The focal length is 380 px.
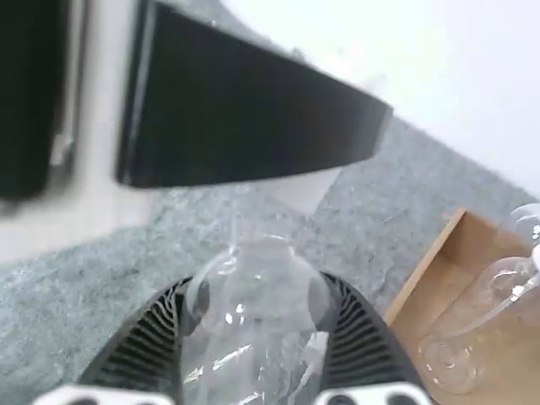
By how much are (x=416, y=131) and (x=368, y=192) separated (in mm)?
149

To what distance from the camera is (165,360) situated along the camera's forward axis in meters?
0.09

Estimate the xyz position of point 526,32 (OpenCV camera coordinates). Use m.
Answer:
(0.231, -0.158, 0.352)

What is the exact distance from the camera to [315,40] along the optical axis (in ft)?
1.68

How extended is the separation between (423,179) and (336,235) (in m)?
0.14

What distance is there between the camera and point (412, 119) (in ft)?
1.53

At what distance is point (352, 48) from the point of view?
18.89 inches

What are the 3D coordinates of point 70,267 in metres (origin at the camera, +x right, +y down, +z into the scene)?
(-0.136, 0.042, 0.251)

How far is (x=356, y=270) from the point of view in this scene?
0.29 meters

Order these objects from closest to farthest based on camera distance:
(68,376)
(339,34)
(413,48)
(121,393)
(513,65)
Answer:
(121,393) < (68,376) < (513,65) < (413,48) < (339,34)

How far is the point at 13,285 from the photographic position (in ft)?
0.77

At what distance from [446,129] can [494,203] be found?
0.344 feet

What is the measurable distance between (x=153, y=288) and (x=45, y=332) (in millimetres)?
63

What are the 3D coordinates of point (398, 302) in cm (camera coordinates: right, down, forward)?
(6.9, 5.7, 21.8)

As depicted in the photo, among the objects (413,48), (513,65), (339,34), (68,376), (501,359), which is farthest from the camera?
(339,34)

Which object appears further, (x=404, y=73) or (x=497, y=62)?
(x=404, y=73)

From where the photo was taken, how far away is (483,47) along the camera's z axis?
382 mm

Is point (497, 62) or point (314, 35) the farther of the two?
point (314, 35)

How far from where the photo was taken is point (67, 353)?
0.21 metres

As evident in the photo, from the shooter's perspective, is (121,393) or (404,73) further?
(404,73)

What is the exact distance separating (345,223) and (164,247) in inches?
5.86

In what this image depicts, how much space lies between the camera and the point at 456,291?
294 millimetres

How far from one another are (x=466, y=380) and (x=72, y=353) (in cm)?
24.1
